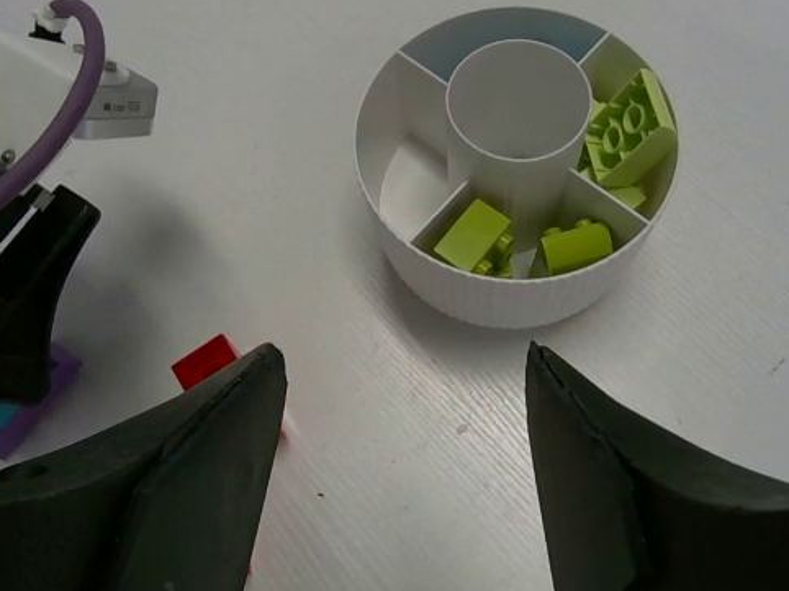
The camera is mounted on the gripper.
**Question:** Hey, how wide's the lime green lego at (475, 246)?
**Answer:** 3 centimeters

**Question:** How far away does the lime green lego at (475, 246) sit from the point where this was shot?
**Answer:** 28 centimeters

